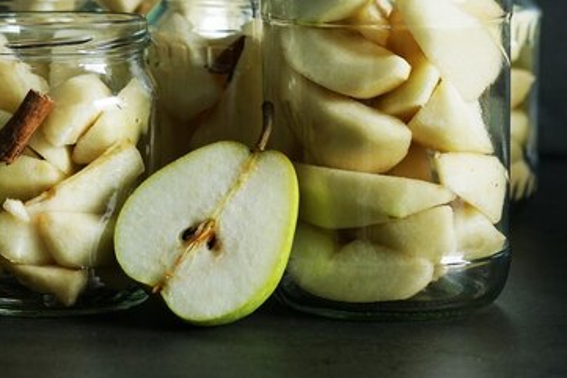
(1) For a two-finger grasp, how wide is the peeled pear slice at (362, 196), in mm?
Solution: about 21 mm
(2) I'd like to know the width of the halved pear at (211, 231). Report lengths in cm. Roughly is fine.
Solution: about 6 cm
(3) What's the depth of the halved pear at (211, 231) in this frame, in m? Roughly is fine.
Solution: about 0.88 m
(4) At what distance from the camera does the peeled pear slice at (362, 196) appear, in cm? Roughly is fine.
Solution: about 88 cm
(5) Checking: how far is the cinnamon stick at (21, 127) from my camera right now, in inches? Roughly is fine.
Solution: about 35 in
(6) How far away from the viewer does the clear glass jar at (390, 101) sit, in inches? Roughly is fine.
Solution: about 34 in
